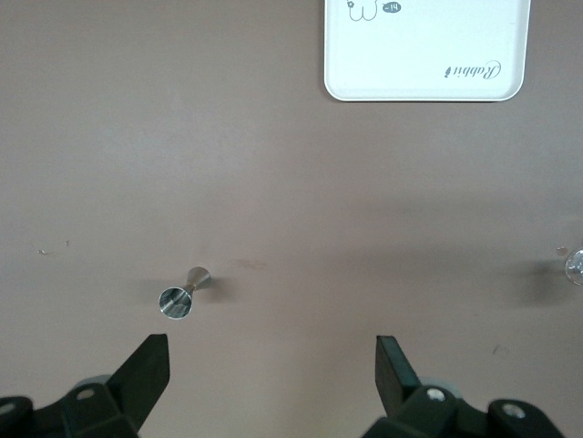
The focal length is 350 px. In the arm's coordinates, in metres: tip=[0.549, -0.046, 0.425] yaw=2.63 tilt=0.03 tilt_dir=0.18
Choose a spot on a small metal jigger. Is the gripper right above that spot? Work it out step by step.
Small metal jigger: pixel (175, 298)
Where the gripper would land: (293, 233)
Error right in the image ≈ -0.171 m
Error up in the image ≈ -0.080 m
Image right, in the arm's axes = (cos(yaw), sin(yaw)) = (cos(2.63), sin(2.63)) = (-0.872, 0.490)
Image up, in the arm's axes = (-sin(yaw), cos(yaw)) = (-0.490, -0.872)
Move = error right × image right + error up × image up = -0.171 × (-0.872, 0.490) + (-0.080) × (-0.490, -0.872) = (0.188, -0.014) m
Goal = tip + move = (0.549, -0.046) + (0.188, -0.014) = (0.737, -0.060) m
Distance to move = √(0.188² + (-0.014)²) = 0.189 m
Lined up (within 0.02 m)? 0.189 ≥ 0.02, so no
